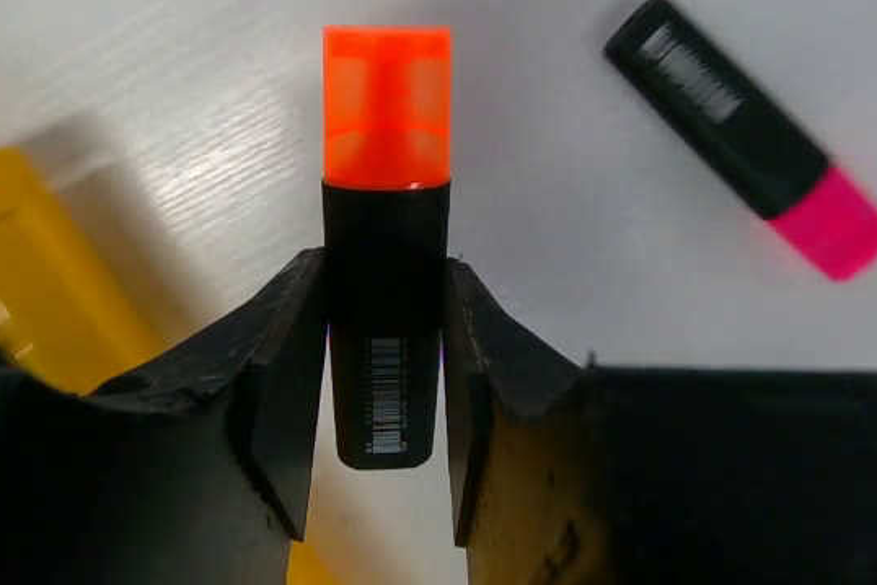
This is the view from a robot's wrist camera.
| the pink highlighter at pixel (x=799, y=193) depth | 19 cm |
